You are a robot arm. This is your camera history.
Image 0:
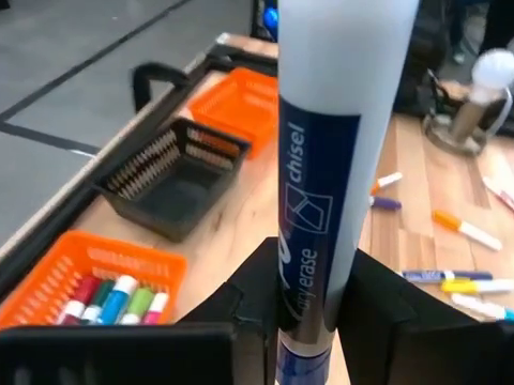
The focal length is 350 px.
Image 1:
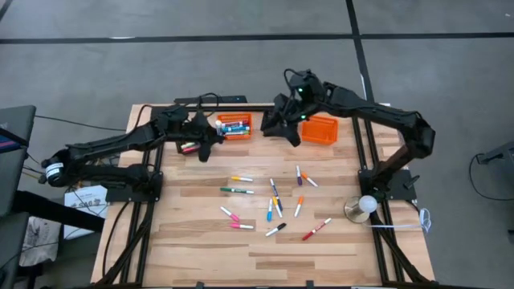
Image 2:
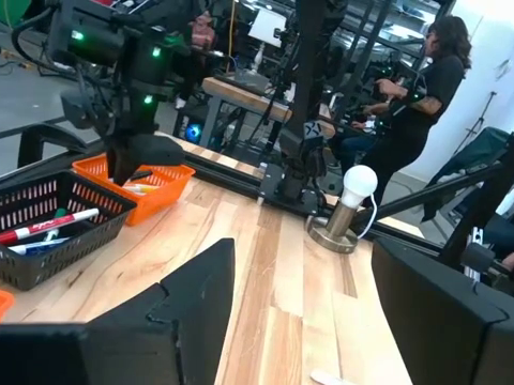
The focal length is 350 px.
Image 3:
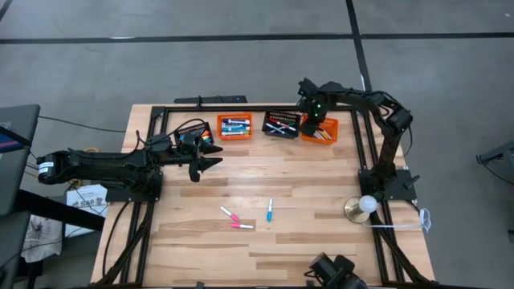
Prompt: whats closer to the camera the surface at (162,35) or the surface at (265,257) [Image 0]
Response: The surface at (265,257)

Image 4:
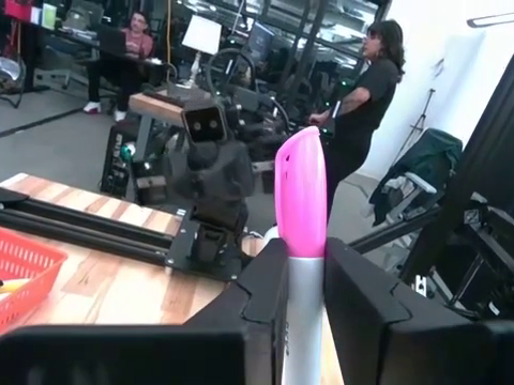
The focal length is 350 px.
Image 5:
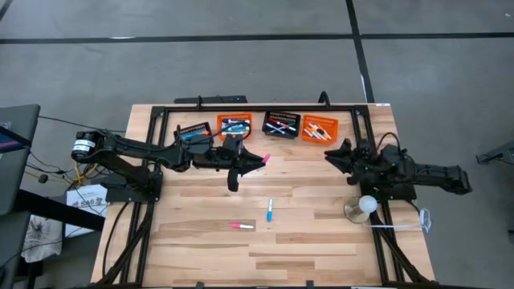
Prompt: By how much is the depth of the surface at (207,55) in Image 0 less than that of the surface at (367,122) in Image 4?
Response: 131 cm

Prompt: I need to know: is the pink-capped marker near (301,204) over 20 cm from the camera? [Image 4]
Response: No

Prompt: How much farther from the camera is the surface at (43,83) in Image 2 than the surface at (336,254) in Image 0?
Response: 354 cm

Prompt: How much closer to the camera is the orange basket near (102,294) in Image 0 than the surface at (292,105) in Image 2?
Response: 31 cm

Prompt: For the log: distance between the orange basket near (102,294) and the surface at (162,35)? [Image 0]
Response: ~300 cm

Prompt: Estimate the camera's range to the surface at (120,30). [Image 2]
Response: ~41 cm

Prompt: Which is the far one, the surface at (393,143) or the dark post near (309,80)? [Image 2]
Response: The surface at (393,143)

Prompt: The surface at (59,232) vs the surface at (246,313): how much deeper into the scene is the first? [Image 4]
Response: ~51 cm

